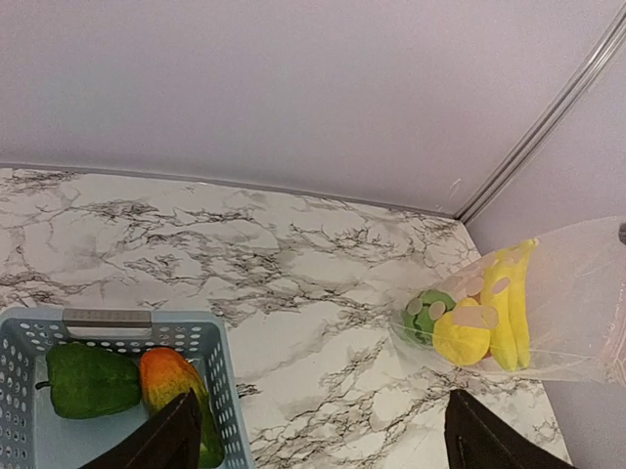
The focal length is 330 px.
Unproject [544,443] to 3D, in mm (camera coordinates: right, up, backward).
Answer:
(410, -368, -426)

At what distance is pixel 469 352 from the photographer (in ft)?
1.12

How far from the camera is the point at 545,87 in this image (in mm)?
514

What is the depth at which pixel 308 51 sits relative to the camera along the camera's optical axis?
0.40 metres

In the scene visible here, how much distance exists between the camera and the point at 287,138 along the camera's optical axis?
0.51m

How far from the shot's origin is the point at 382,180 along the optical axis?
631mm

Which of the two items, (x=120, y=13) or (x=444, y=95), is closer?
(x=120, y=13)

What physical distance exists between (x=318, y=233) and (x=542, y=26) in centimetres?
54.8

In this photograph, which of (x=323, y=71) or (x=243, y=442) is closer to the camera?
(x=243, y=442)

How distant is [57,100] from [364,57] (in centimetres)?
44.3

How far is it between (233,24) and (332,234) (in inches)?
13.77

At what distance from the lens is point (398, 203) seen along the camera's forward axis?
2.309 feet

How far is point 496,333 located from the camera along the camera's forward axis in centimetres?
32.8

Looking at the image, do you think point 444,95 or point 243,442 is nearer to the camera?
point 243,442

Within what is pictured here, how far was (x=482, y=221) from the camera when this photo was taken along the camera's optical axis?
2.467ft

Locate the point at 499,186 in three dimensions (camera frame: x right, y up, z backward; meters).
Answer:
(0.427, 0.130, -0.697)

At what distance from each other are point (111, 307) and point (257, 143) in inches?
12.67
